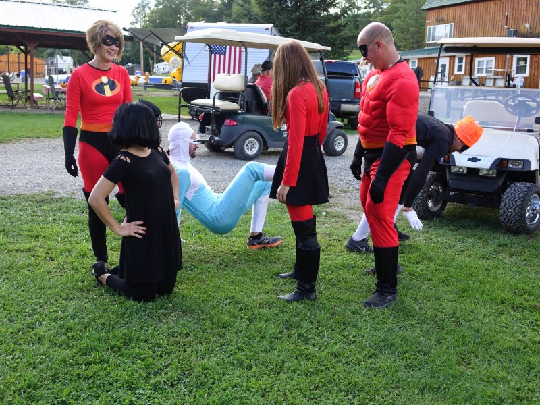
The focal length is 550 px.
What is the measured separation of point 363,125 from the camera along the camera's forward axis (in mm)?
4158

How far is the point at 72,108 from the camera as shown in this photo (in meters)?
4.26

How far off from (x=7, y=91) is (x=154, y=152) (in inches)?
748

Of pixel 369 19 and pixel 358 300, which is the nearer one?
pixel 358 300

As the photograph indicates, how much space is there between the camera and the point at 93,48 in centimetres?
428

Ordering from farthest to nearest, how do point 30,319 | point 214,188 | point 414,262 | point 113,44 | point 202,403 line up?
1. point 214,188
2. point 414,262
3. point 113,44
4. point 30,319
5. point 202,403

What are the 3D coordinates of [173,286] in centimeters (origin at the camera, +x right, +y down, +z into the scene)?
(-71, 62, 406)

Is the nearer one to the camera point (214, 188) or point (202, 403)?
point (202, 403)

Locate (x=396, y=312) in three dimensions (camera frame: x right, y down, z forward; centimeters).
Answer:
(92, 80, 403)

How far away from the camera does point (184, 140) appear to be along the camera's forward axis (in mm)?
4803

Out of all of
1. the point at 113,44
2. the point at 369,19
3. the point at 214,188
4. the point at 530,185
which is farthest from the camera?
the point at 369,19

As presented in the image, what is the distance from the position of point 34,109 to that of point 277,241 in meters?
17.8

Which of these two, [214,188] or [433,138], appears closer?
[433,138]

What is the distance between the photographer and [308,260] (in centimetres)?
404

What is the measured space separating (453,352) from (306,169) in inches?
60.5

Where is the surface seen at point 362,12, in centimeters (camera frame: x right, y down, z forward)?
(1107, -2284, 6640)

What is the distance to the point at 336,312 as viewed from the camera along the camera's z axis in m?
4.01

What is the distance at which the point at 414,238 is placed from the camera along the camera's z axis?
600 cm

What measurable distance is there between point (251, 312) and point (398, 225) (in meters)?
3.08

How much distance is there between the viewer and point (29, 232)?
218 inches

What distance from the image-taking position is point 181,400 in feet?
9.37

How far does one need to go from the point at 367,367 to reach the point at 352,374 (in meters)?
0.14

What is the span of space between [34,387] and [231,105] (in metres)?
8.78
